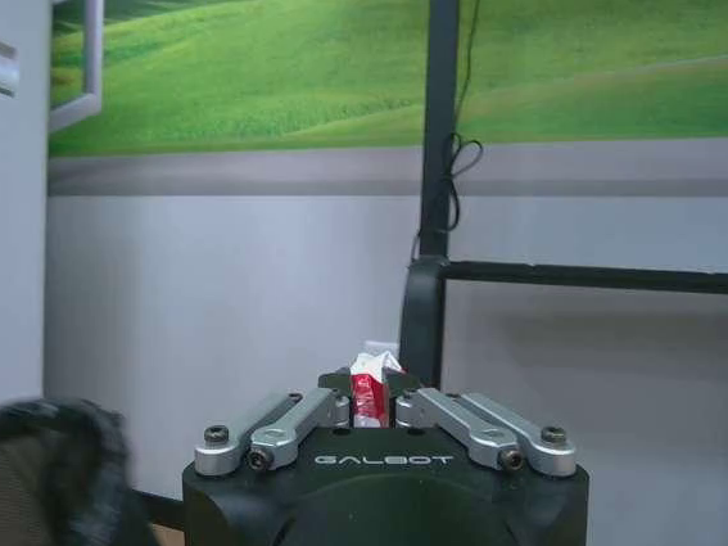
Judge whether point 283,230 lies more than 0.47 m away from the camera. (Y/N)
Y
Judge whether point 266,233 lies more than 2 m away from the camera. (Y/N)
N
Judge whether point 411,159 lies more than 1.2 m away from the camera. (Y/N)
N
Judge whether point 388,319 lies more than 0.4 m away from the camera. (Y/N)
Y
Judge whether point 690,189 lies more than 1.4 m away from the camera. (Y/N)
N
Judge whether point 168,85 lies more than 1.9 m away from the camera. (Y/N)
N
